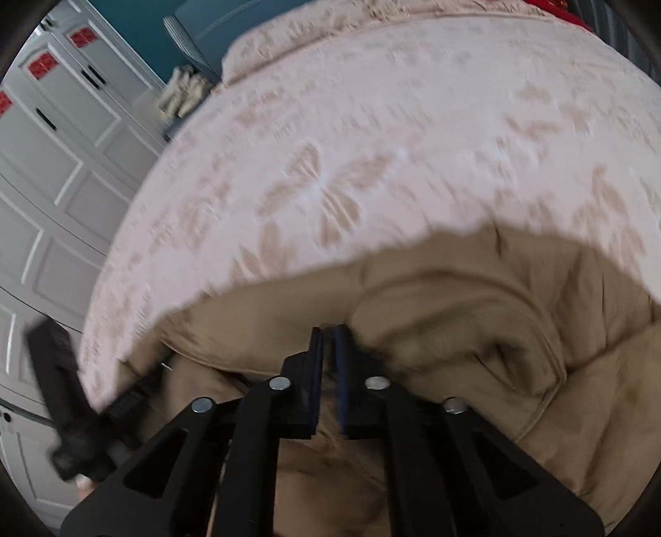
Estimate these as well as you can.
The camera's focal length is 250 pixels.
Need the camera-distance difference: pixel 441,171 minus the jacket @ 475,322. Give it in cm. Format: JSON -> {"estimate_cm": 8.6}
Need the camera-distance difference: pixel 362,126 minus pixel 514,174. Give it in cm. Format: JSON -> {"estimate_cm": 10.1}
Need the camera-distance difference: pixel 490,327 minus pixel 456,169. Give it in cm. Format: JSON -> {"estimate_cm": -8.6}
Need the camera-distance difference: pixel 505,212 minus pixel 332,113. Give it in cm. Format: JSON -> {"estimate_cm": -14.9}
